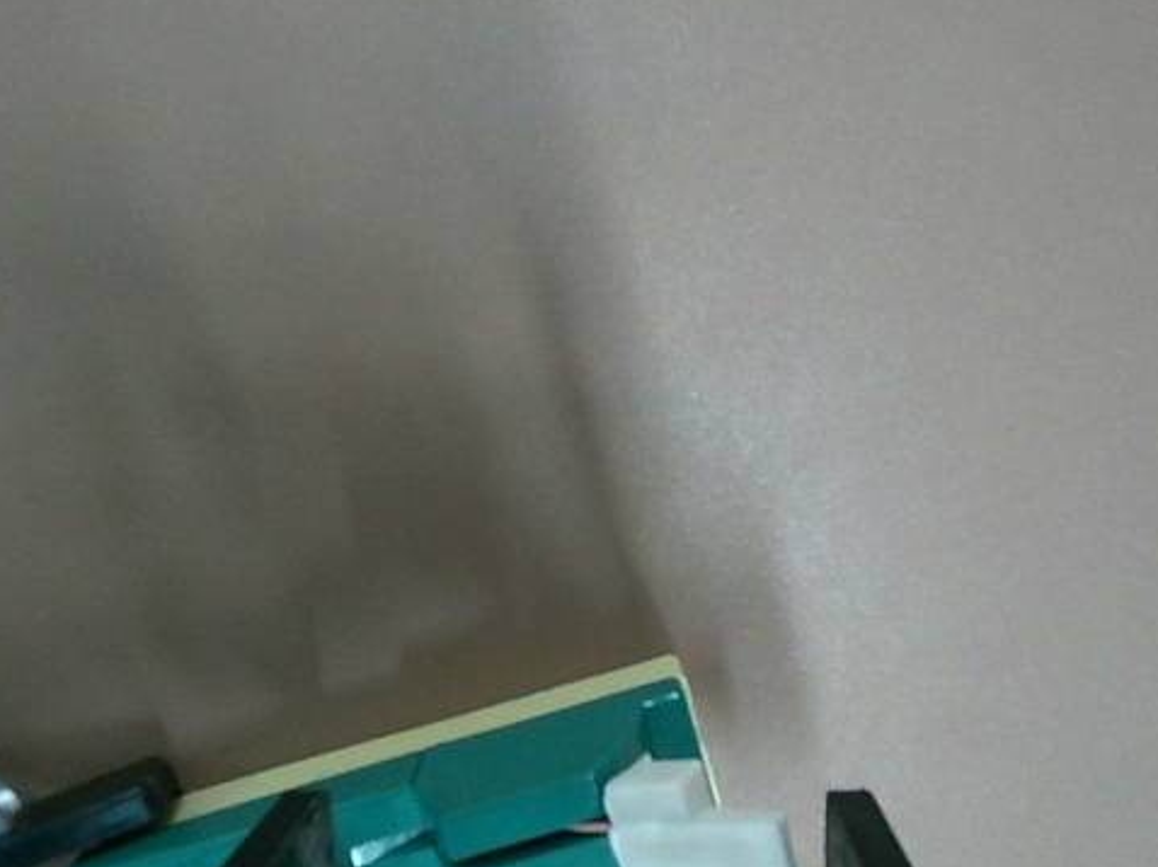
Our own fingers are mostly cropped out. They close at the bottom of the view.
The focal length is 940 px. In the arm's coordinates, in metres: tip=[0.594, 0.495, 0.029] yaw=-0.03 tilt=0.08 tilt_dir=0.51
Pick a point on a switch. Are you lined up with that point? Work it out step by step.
Switch: at (463, 841)
Where the gripper would land: (576, 833)
Gap right in the image: about -0.019 m
Gap up in the image: about 0.004 m
Image right, in the arm's axes = (cos(yaw), sin(yaw)) = (cos(-0.03), sin(-0.03)) = (1.000, -0.030)
Image up, in the arm's axes = (-sin(yaw), cos(yaw)) = (0.030, 1.000)
Move = gap right * image right + gap up * image up = -0.019 * (1.000, -0.030) + 0.004 * (0.030, 1.000) = (-0.019, 0.005) m
Target = tip + move = (0.594, 0.495) + (-0.019, 0.005) = (0.575, 0.500) m
Length of the move = sqrt((-0.019)^2 + 0.005^2) = 0.01965 m
Lined up (within 0.02 m)? 0.01965 < 0.02, so yes
